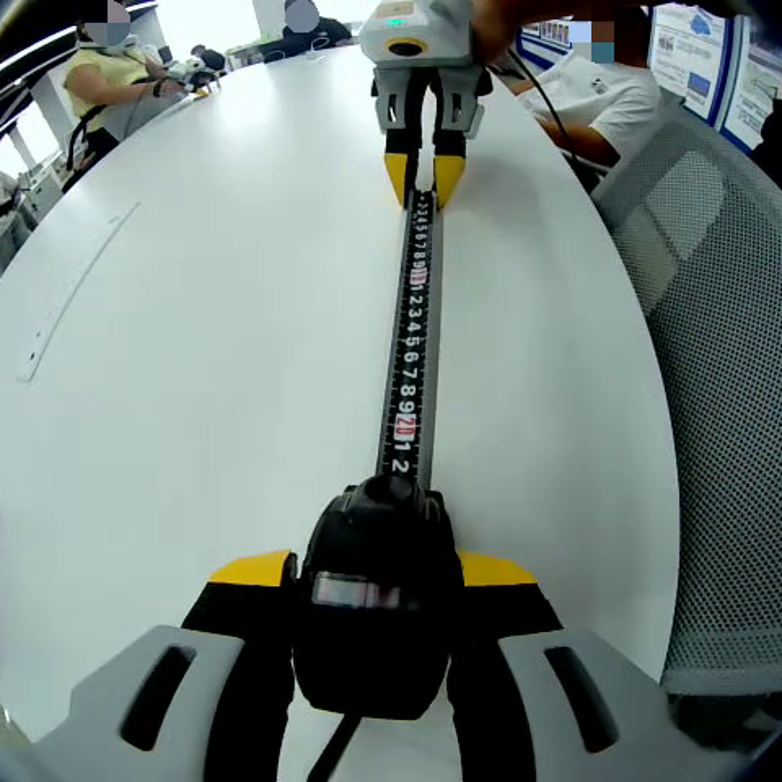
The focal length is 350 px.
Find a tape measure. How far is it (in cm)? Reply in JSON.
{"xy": [409, 419], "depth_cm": 18.0}
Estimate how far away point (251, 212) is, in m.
0.29
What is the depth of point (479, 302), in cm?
21.9
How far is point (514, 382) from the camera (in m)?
0.19
